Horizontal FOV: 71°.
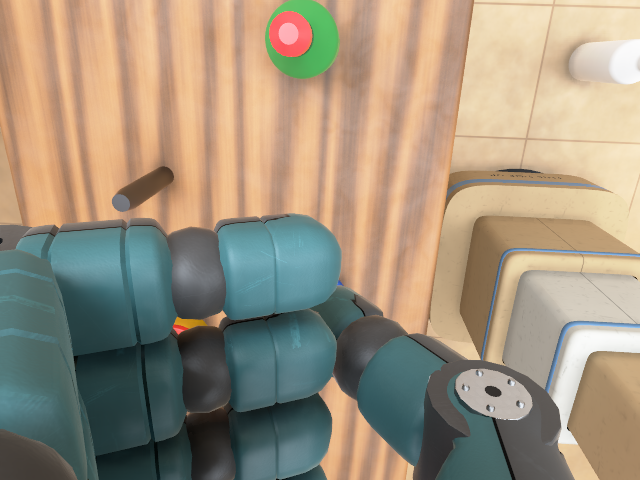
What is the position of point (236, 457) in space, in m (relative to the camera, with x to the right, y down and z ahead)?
(-0.023, 0.060, 0.123)

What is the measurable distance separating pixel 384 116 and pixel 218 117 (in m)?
0.210

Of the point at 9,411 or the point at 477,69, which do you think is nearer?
the point at 9,411

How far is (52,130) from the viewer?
0.588 meters

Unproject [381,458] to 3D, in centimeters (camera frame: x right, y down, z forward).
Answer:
(10.6, 37.5, 76.8)

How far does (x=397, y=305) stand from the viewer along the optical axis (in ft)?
2.151

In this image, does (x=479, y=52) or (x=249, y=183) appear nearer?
(x=249, y=183)

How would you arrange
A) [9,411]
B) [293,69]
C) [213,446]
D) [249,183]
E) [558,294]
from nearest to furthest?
[9,411]
[213,446]
[293,69]
[249,183]
[558,294]

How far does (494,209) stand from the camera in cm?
123.3

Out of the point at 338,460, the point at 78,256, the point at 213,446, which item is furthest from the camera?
the point at 338,460

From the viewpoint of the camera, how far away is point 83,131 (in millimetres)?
586

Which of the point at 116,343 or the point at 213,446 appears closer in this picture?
the point at 116,343

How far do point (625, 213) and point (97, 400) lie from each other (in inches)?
56.11

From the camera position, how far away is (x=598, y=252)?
1.005m

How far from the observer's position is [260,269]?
0.103m

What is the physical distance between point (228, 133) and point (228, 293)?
1.657 feet

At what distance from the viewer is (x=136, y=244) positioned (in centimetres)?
9.4

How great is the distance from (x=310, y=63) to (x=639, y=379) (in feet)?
2.320

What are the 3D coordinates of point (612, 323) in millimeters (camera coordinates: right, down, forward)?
(519, 148, 793)

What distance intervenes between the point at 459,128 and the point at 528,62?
0.829ft

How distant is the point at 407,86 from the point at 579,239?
77.5cm

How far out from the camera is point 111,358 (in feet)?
0.337

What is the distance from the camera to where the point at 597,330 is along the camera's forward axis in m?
0.776
